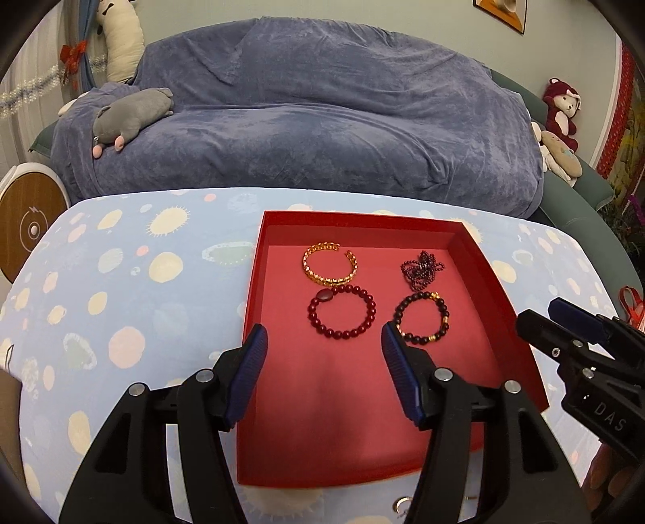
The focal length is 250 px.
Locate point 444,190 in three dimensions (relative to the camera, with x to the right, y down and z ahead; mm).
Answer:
(441, -258, 797)

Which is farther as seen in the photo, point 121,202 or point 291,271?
point 121,202

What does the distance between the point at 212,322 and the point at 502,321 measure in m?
0.285

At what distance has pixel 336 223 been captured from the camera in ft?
0.872

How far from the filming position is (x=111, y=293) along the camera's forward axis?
211 millimetres

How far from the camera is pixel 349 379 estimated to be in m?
0.187

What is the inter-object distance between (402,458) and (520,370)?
0.135 meters

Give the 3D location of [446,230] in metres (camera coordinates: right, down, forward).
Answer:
(0.154, -0.039, 0.283)

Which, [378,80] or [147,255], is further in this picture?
[378,80]

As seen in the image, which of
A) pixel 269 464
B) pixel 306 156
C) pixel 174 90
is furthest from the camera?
pixel 174 90

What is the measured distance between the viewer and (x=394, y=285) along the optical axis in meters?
0.260

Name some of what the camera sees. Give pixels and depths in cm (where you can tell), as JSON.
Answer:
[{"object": "small ring", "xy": [401, 505]}, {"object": "blue cover", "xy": [323, 121], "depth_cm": 75.7}, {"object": "bunched purple bead chain", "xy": [421, 269]}, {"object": "gold bangle", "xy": [329, 263]}, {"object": "red tray", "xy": [363, 468], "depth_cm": 13.5}, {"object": "dark red bead bracelet", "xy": [342, 317]}]

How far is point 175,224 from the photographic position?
11.79 inches

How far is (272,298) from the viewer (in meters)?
0.235

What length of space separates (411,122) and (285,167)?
63.1cm

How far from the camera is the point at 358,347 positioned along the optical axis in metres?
0.208

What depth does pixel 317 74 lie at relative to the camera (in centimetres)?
87.2

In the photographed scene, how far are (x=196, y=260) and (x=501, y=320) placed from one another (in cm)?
33.7
